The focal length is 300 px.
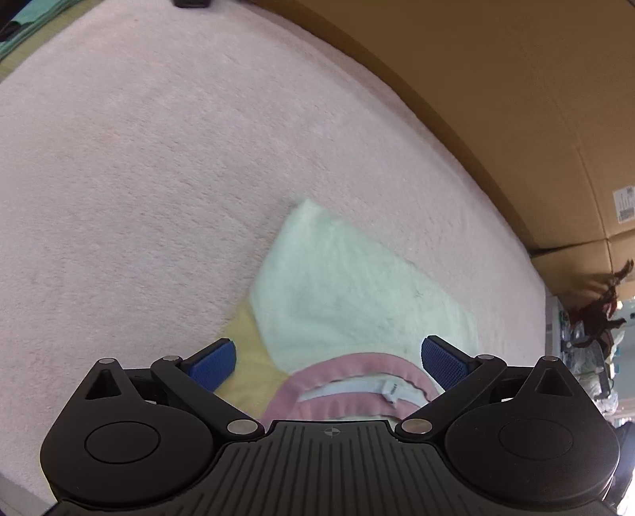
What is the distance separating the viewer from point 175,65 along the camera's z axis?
0.186 m

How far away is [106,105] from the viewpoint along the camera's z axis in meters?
0.148

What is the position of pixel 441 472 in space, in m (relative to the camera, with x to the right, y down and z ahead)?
(0.023, 0.041, 0.047)

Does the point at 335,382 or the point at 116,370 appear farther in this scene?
the point at 335,382

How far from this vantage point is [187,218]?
177mm

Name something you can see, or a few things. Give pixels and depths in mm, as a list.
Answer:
- folded garment (349,286): 226 mm
- pink collar (357,363): 212 mm
- brown cardboard wall (495,79): 254 mm

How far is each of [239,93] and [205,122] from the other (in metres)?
0.048

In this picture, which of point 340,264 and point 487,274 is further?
point 487,274

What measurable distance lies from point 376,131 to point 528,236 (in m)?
0.389

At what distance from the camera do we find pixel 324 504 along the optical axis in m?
0.041

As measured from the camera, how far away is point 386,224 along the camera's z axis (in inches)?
10.76

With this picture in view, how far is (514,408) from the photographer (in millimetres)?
62

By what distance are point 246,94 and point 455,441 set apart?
27.6cm

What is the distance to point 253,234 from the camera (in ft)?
0.666

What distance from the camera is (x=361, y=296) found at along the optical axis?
229 mm

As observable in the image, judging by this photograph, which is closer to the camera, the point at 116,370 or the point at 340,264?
the point at 116,370

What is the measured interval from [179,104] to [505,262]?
1.599ft

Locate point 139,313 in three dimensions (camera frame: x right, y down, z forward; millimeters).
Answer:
(-112, 25, 149)
